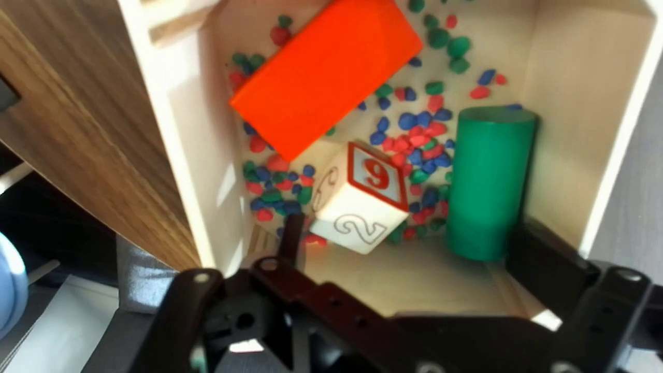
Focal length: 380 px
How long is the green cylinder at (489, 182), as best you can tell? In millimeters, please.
66 millimeters.
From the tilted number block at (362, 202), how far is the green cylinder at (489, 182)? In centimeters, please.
5.2 centimeters.
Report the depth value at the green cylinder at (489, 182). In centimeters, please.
15.3 centimeters.
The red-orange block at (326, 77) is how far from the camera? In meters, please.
0.137 meters.
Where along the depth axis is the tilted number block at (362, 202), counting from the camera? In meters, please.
0.150 meters.
